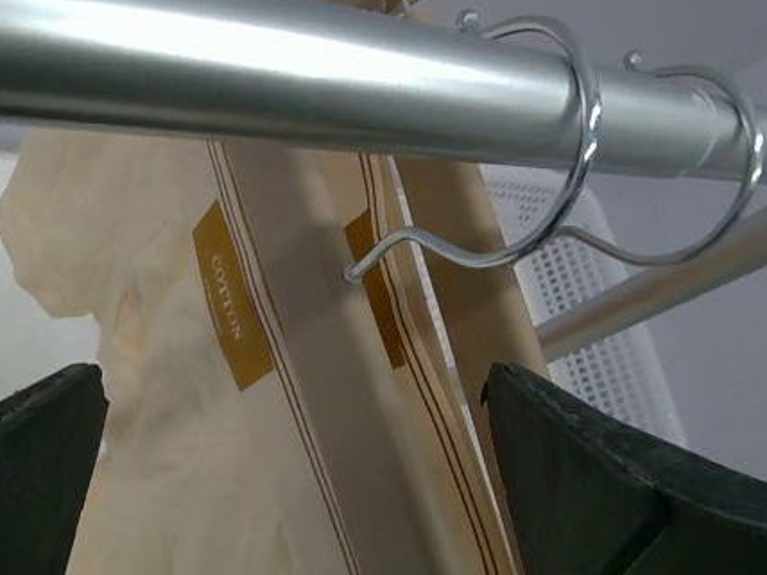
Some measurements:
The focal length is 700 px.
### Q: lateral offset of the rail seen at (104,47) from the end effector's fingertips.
Left 0.018 m.

